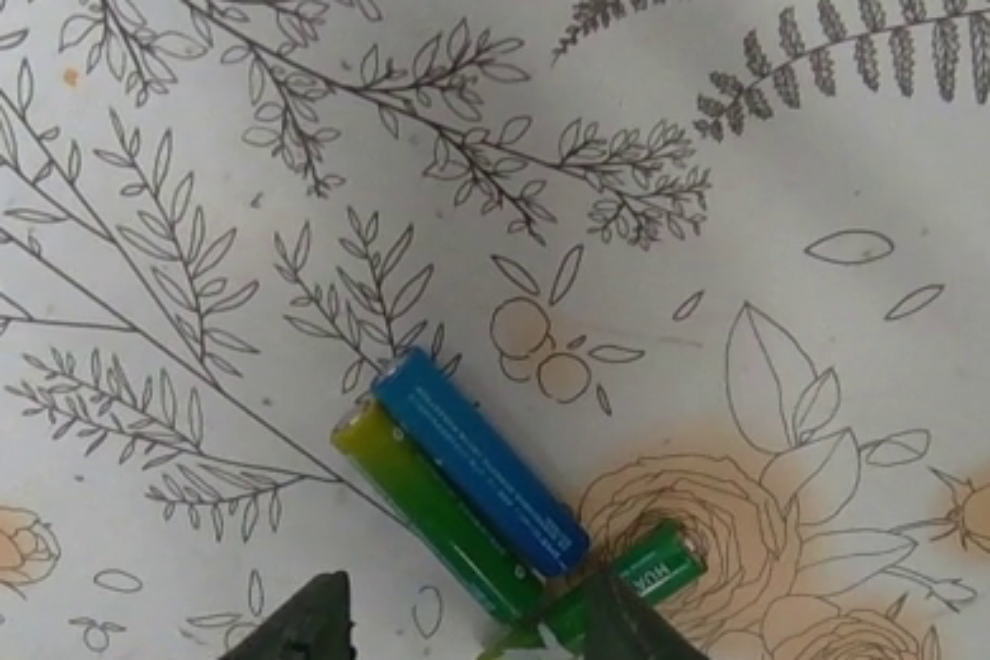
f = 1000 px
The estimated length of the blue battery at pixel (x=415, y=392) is 0.043m.
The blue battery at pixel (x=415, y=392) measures 0.010m across.
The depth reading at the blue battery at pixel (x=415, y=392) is 0.149m.
